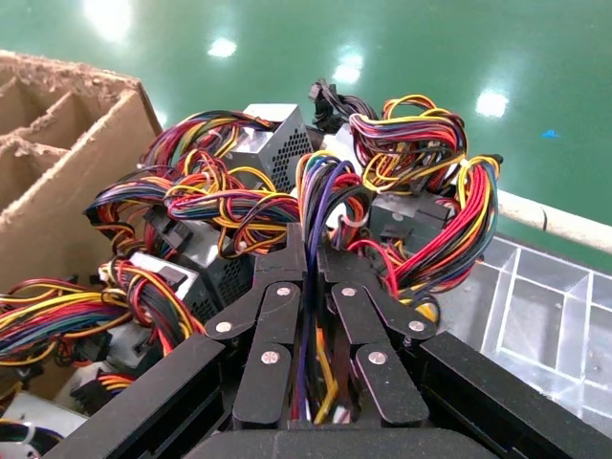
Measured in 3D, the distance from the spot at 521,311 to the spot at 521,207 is 0.123 m.
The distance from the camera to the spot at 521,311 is 0.506 m.
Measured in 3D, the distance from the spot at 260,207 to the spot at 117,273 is 0.101 m.
